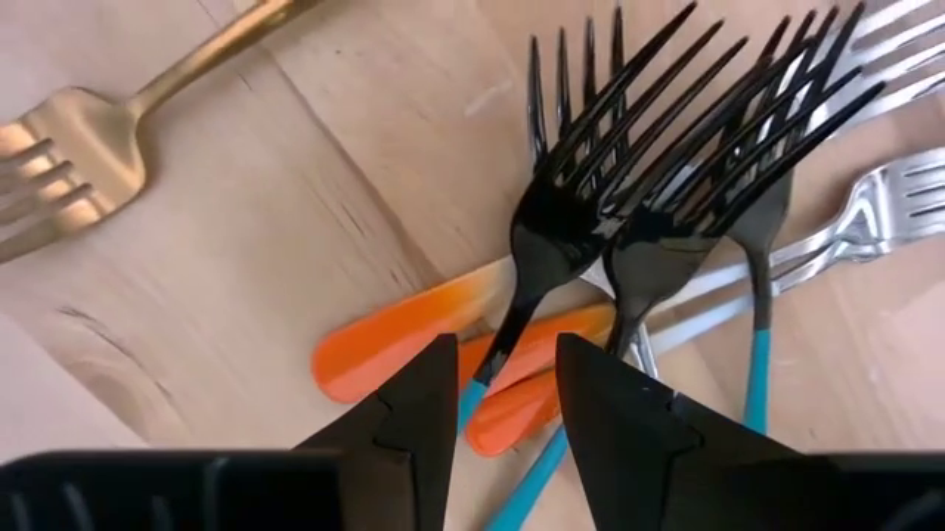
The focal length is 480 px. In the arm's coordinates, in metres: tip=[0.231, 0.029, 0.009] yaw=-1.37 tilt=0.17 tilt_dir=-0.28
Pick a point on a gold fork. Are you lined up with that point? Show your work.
Gold fork: at (74, 171)
Spot straight below the gripper: (504, 326)
Gap right in the image: about -0.100 m
Gap up in the image: about 0.040 m
Image right, in the arm's axes = (cos(yaw), sin(yaw)) = (cos(-1.37), sin(-1.37)) = (0.199, -0.980)
Image up, in the arm's axes = (-sin(yaw), cos(yaw)) = (0.980, 0.199)
Move = gap right * image right + gap up * image up = -0.100 * (0.199, -0.980) + 0.040 * (0.980, 0.199) = (0.019, 0.106) m
Target = tip + move = (0.231, 0.029) + (0.019, 0.106) = (0.250, 0.135) m
Distance to move = sqrt(0.019^2 + 0.106^2) = 0.108 m
Lined up (within 0.02 m)? 0.108 >= 0.02, so no
